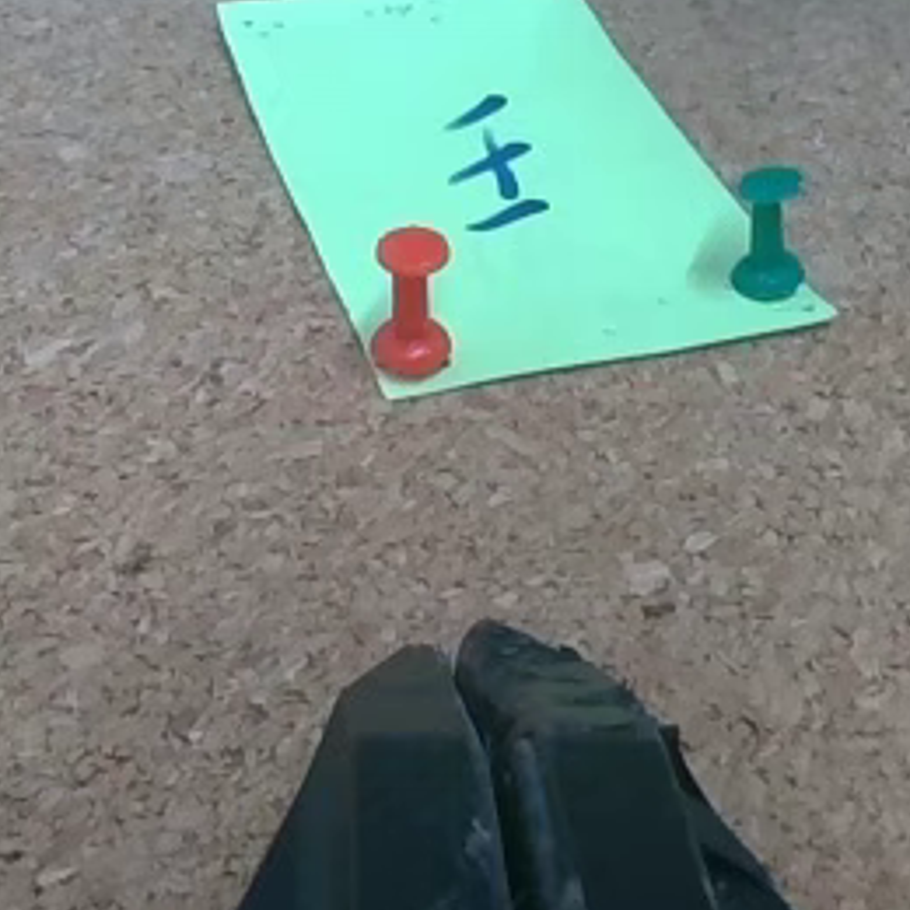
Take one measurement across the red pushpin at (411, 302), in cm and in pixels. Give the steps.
Physical span ≈ 1.5 cm
Endpoints: (411, 229), (411, 379)
Span in pixels = 379 - 229 = 150 px
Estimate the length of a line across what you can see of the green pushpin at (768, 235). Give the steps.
Physical span ≈ 1.4 cm
Endpoints: (768, 166), (768, 299)
Span in pixels = 299 - 166 = 133 px
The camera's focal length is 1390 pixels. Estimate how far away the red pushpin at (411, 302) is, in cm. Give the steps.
Distance = focal length · physical span / span in pixels = 1390 · 1.5 / 150 = 13.9 cm
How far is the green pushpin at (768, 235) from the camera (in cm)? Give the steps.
Distance = focal length · physical span / span in pixels = 1390 · 1.4 / 133 = 14.6 cm
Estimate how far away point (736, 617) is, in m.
0.120
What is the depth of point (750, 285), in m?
0.148
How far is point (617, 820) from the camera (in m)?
0.072
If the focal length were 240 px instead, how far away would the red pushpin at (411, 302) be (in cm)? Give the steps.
Distance = focal length · physical span / span in pixels = 240 · 1.5 / 150 = 2.4 cm
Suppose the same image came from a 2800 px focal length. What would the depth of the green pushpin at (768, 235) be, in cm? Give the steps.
Distance = focal length · physical span / span in pixels = 2800 · 1.4 / 133 = 29.5 cm
